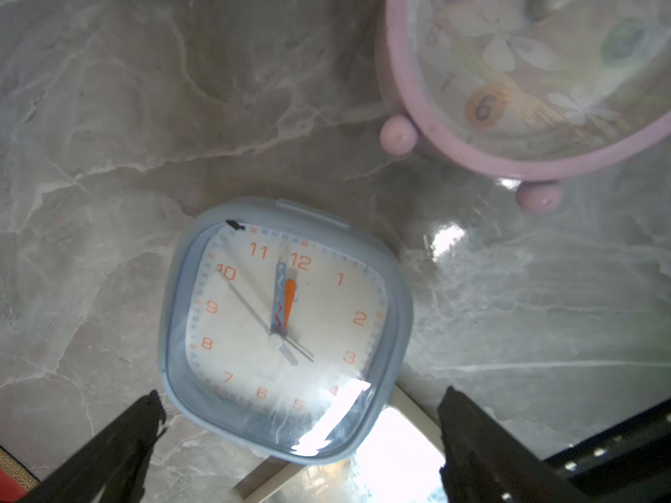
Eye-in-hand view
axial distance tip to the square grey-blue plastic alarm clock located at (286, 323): 3 cm
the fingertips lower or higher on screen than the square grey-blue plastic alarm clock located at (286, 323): lower
